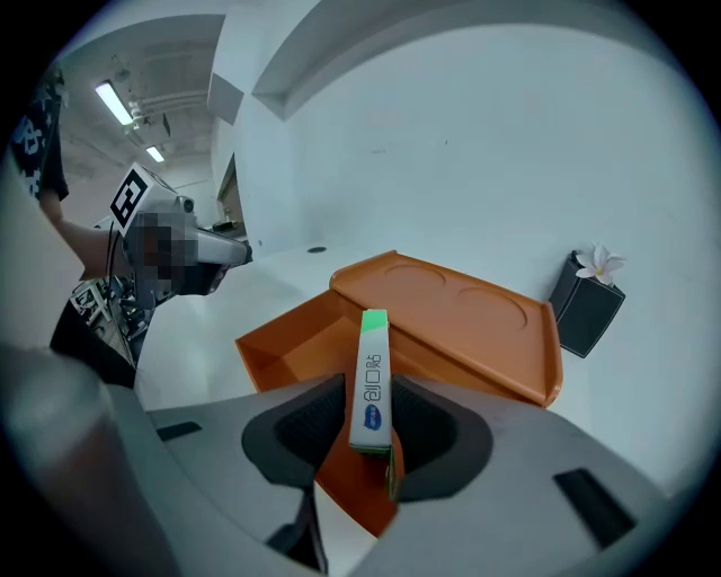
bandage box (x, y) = (371,381)
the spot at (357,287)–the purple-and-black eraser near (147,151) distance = not found
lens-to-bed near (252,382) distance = not in the image
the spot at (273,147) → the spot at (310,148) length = 283 mm
